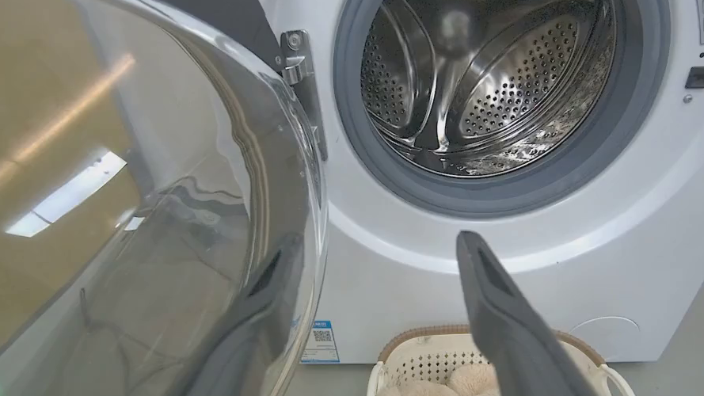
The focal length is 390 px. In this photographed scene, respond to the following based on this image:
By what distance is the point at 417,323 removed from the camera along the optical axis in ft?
1.880

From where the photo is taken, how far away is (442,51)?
74.3cm

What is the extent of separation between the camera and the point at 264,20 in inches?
13.18

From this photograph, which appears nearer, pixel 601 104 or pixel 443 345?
pixel 601 104

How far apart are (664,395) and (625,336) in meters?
0.131

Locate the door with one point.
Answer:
[83,184]

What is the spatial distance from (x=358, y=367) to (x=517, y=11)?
68.7 centimetres

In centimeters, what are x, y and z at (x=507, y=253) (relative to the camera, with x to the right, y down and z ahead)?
(20.8, 7.6, 50.4)

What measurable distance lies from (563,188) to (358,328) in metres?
0.359

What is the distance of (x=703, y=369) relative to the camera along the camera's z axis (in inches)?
22.33

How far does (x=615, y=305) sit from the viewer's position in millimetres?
510

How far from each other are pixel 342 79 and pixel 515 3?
0.432m

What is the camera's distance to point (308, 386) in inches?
26.13

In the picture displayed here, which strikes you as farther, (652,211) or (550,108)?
(550,108)

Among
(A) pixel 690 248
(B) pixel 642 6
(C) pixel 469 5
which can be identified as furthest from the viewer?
(C) pixel 469 5

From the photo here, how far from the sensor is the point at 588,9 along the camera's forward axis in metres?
0.626

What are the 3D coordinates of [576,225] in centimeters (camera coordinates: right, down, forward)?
(28.5, 3.5, 47.0)

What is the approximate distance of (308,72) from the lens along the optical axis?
413mm
